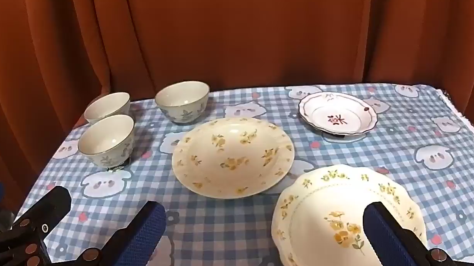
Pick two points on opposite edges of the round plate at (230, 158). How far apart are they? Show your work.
Real size ≈ 20.4 cm
Edge pixels: (172, 159), (294, 156)
Apparent size = √((294 − 172)² + (159 − 156)²) = 122 px
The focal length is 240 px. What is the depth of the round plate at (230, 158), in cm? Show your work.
Depth = focal length × real size ÷ apparent size = 240 × 20.4 ÷ 122 = 40.1 cm
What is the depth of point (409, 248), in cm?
6.8
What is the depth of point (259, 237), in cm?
30.2
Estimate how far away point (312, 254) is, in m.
0.270
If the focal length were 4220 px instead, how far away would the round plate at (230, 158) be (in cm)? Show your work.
Depth = focal length × real size ÷ apparent size = 4220 × 20.4 ÷ 122 = 705.6 cm
